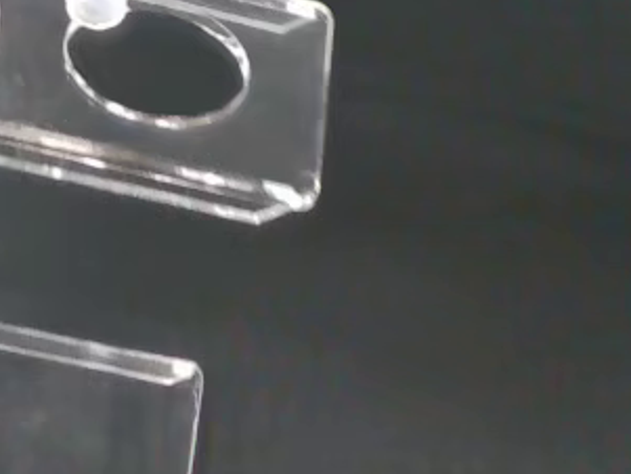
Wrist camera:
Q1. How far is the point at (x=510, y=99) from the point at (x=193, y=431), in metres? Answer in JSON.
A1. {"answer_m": 0.268}

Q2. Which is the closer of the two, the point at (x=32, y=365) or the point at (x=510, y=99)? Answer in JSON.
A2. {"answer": "point at (x=32, y=365)"}

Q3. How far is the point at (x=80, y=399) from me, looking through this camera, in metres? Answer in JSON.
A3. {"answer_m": 0.460}

